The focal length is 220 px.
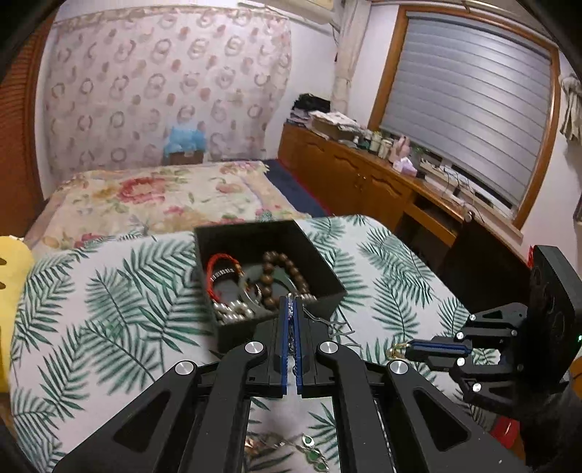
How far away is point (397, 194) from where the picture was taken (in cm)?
125.0

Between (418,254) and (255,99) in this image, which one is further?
(255,99)

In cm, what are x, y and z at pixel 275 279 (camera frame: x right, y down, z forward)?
(-1.9, 4.0, 27.6)

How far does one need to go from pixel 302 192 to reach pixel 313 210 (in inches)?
7.43

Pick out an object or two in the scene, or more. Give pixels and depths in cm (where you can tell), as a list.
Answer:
- wooden cabinet (367, 179): 140.9 cm
- black open box (320, 271): 24.5 cm
- red cord bracelet (218, 264)
- floral bed (153, 197): 86.9 cm

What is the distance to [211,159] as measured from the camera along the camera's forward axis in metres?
1.903

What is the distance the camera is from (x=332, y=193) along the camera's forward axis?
1709mm

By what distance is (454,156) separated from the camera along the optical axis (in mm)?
1222

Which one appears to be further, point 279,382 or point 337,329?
point 337,329

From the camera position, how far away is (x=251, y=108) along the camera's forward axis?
5.796 feet

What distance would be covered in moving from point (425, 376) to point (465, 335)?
0.340 feet

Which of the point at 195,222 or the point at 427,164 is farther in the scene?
the point at 427,164

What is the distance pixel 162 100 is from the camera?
1337 mm

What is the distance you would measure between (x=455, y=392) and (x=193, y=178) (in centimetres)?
129.2

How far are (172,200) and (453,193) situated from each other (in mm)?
1703

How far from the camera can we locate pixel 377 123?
5.538ft

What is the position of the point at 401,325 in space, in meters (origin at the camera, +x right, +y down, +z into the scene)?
(0.148, 0.104, 0.261)

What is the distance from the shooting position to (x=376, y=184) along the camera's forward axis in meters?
1.359
